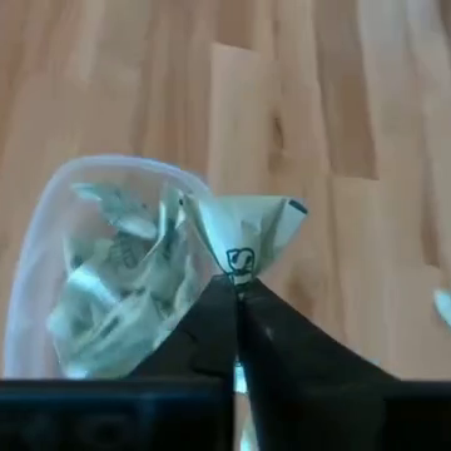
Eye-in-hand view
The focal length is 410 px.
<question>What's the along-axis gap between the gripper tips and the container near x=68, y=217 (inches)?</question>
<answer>Approx. 5.5 in</answer>
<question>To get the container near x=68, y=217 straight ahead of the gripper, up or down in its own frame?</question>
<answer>Down</answer>
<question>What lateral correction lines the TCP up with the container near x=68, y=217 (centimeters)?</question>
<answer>9.4 cm to the left</answer>
